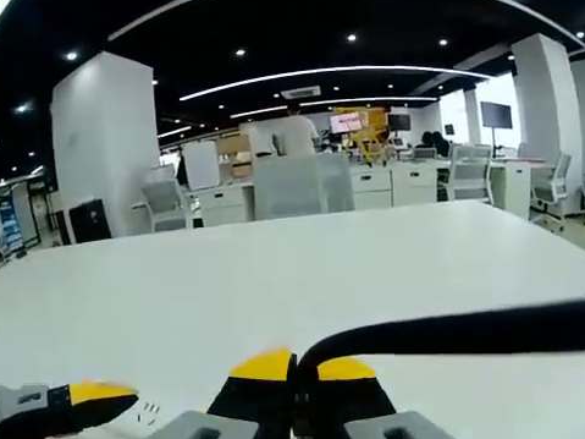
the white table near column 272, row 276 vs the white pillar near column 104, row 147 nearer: The white table.
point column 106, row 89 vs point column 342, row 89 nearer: Point column 106, row 89.
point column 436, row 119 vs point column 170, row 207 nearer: Point column 170, row 207.
